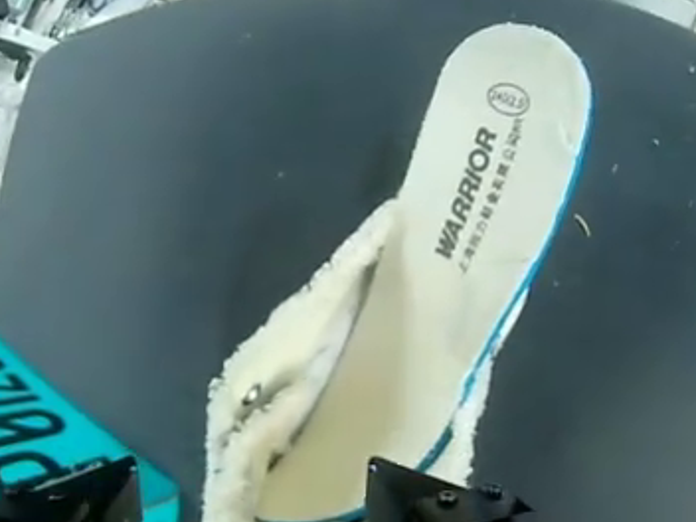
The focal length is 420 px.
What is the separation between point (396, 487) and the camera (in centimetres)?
8.7

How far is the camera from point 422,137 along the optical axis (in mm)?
164

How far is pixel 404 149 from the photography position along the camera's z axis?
226 mm

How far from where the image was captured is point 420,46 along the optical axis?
227 millimetres

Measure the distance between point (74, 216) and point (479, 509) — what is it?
389 millimetres

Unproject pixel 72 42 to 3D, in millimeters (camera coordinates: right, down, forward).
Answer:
(-307, -283, 374)

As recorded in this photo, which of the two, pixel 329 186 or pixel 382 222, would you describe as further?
pixel 329 186

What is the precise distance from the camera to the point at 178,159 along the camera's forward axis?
0.283 meters

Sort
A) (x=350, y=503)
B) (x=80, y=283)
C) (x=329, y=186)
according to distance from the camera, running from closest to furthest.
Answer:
(x=350, y=503) → (x=329, y=186) → (x=80, y=283)

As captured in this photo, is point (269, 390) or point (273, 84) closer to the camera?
point (269, 390)

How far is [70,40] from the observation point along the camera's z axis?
1.235 ft

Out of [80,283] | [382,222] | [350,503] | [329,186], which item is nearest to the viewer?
[350,503]

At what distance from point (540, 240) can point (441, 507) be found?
88 mm

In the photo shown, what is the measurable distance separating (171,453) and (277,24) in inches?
12.77

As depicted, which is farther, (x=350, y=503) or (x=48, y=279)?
(x=48, y=279)

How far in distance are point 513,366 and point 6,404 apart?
0.386m

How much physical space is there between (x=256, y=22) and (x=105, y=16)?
1.718m

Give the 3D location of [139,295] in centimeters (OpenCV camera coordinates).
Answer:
(-15.5, 2.4, 28.5)

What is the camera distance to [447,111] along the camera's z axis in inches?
6.06

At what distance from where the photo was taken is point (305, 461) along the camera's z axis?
15.4 cm

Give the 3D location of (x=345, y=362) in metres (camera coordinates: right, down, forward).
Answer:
(-0.001, 0.042, 0.170)

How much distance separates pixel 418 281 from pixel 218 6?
281mm

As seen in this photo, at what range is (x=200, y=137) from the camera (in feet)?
0.910
